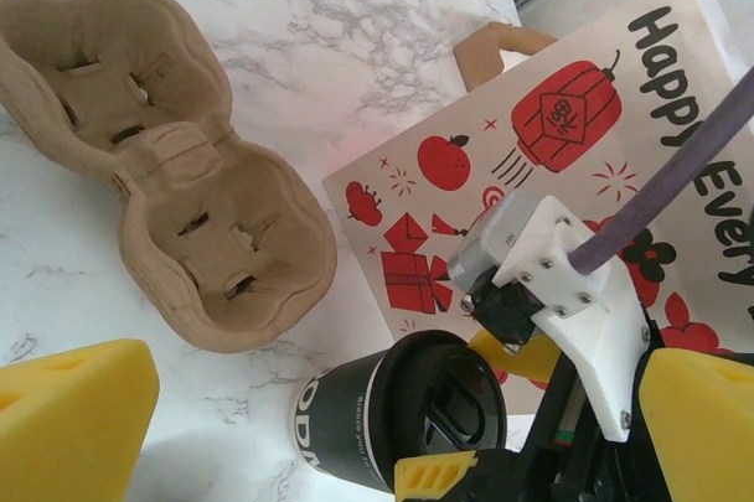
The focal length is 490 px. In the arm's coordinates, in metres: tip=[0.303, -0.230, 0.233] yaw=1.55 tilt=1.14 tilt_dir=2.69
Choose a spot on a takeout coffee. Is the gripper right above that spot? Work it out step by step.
Takeout coffee: pixel (354, 420)
Going straight down, the gripper lands at: (106, 417)
Error right in the picture ≈ 0.094 m
Error up in the picture ≈ 0.000 m
Picture right, in the arm's axes = (cos(yaw), sin(yaw)) = (cos(1.55), sin(1.55)) = (0.021, 1.000)
Picture up, in the arm's axes = (-sin(yaw), cos(yaw)) = (-1.000, 0.021)
Move = error right · picture right + error up · picture up = 0.094 · (0.021, 1.000) + 0.000 · (-1.000, 0.021) = (0.002, 0.094) m
Goal = tip + move = (0.303, -0.230) + (0.002, 0.094) = (0.305, -0.136) m
Distance to move = √(0.002² + 0.094²) = 0.094 m
Lined up (within 0.02 m)? 0.094 ≥ 0.02, so no
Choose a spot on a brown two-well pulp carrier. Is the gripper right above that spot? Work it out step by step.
Brown two-well pulp carrier: pixel (187, 160)
Going straight down, the gripper lands at: (106, 417)
Error right in the picture ≈ -0.007 m, ignoring height (the point only appears right of the landing spot because of the viewpoint)
Error up in the picture ≈ 0.122 m
Picture right, in the arm's axes = (cos(yaw), sin(yaw)) = (cos(1.55), sin(1.55)) = (0.021, 1.000)
Picture up, in the arm's axes = (-sin(yaw), cos(yaw)) = (-1.000, 0.021)
Move = error right · picture right + error up · picture up = -0.007 · (0.021, 1.000) + 0.122 · (-1.000, 0.021) = (-0.122, -0.004) m
Goal = tip + move = (0.303, -0.230) + (-0.122, -0.004) = (0.181, -0.234) m
Distance to move = √((-0.122)² + (-0.004)²) = 0.122 m
Lined up (within 0.02 m)? 0.122 ≥ 0.02, so no
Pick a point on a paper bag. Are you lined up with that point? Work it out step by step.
Paper bag: pixel (583, 109)
Going straight down, the gripper lands at: (106, 417)
Error right in the picture ≈ 0.137 m
Error up in the picture ≈ 0.146 m
Picture right, in the arm's axes = (cos(yaw), sin(yaw)) = (cos(1.55), sin(1.55)) = (0.021, 1.000)
Picture up, in the arm's axes = (-sin(yaw), cos(yaw)) = (-1.000, 0.021)
Move = error right · picture right + error up · picture up = 0.137 · (0.021, 1.000) + 0.146 · (-1.000, 0.021) = (-0.143, 0.140) m
Goal = tip + move = (0.303, -0.230) + (-0.143, 0.140) = (0.160, -0.090) m
Distance to move = √((-0.143)² + 0.140²) = 0.200 m
Lined up (within 0.02 m)? 0.200 ≥ 0.02, so no
